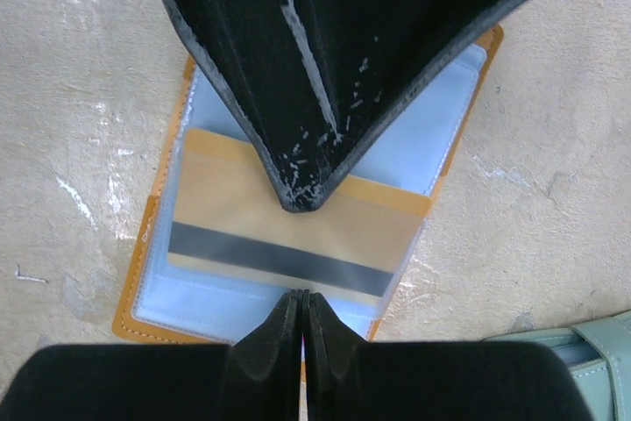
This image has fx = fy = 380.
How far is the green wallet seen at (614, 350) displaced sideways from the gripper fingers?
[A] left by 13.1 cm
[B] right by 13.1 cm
[B]

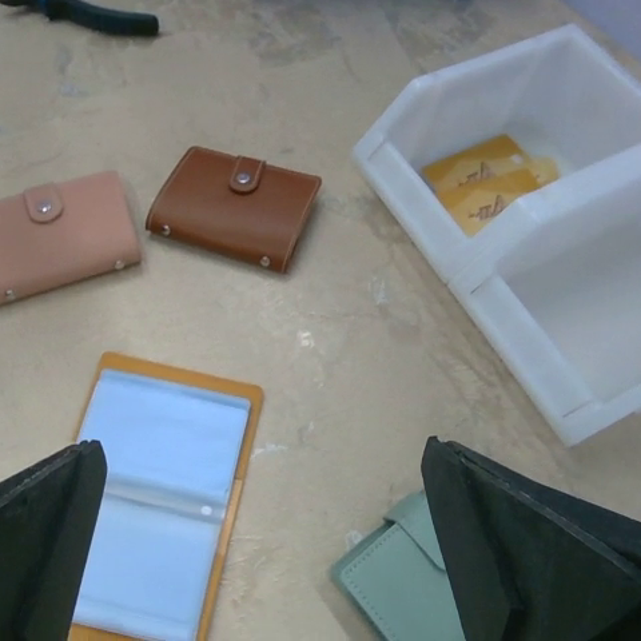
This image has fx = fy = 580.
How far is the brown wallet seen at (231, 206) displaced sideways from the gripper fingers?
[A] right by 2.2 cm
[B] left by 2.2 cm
[B]

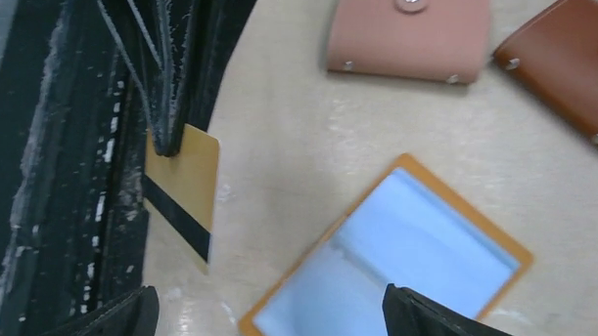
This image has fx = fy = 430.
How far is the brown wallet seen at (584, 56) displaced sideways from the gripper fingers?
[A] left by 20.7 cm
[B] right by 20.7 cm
[B]

